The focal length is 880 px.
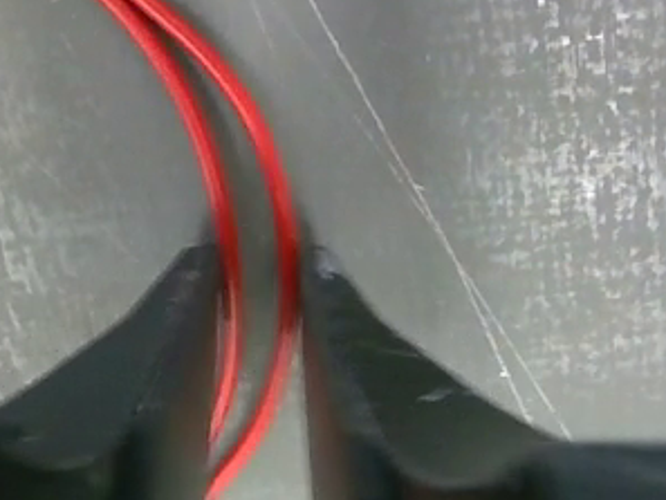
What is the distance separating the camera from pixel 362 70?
0.14 metres

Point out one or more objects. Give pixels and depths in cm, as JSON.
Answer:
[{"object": "table", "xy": [642, 66], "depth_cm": 14.4}]

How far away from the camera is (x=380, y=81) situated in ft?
0.47

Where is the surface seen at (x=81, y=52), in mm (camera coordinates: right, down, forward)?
(-40, -32, 136)

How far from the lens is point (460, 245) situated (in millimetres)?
154

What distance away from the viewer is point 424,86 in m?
0.14

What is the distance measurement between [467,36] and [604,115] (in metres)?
0.03

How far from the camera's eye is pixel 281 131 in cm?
14.4

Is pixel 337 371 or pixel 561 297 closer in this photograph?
pixel 337 371

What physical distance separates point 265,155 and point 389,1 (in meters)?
0.03

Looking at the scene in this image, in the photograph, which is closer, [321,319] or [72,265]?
[321,319]

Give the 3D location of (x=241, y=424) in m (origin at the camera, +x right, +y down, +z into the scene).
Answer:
(-0.017, 0.032, 0.165)

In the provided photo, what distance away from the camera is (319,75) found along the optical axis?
141mm

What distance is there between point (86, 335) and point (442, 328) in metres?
0.06

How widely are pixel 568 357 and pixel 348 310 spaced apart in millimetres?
66

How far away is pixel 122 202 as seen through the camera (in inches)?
5.77

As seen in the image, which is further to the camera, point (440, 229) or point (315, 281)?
point (440, 229)

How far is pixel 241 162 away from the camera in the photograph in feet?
0.48
